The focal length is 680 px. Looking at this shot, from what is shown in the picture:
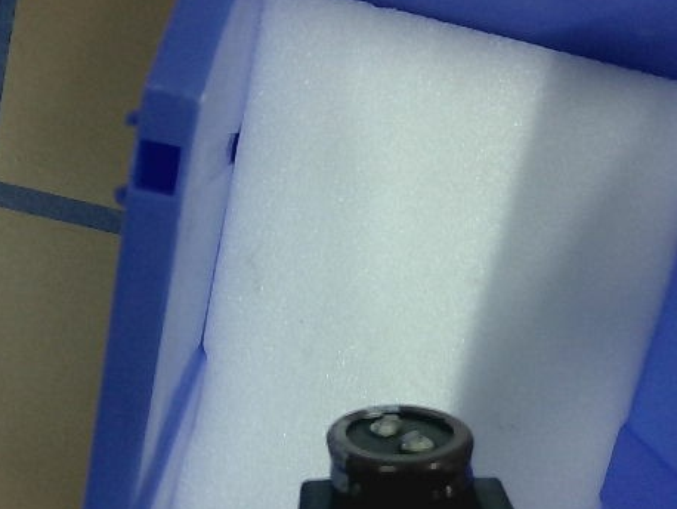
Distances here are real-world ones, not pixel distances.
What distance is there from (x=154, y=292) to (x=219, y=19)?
6.5 centimetres

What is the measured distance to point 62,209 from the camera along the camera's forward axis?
0.276 m

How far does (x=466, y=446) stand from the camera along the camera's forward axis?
138mm

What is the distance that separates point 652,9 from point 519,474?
0.197m

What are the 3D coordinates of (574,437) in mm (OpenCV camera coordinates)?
(105, 81, 301)

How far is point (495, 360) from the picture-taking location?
292mm

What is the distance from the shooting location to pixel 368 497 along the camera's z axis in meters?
0.131

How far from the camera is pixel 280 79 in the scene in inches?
10.34

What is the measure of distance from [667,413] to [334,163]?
0.170 m

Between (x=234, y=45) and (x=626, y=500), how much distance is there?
0.243 meters

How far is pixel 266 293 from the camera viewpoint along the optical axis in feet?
0.915

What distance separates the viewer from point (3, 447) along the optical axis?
0.965 feet

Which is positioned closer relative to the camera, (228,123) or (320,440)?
(228,123)

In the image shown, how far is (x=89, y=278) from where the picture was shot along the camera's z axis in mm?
282

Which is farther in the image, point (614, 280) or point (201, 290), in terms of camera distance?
point (614, 280)

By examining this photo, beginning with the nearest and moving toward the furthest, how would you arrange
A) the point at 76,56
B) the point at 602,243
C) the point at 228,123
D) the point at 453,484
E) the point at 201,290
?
1. the point at 453,484
2. the point at 228,123
3. the point at 201,290
4. the point at 76,56
5. the point at 602,243

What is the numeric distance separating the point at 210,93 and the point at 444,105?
0.135 m

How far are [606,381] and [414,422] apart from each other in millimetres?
177

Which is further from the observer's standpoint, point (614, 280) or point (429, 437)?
point (614, 280)

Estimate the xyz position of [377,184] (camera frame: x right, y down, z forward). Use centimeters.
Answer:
(1.6, -2.8, 27.3)

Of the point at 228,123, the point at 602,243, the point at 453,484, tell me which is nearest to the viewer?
the point at 453,484

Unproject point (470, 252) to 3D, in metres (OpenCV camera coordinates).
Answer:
(0.055, -0.001, 0.282)

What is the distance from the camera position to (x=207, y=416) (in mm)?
288
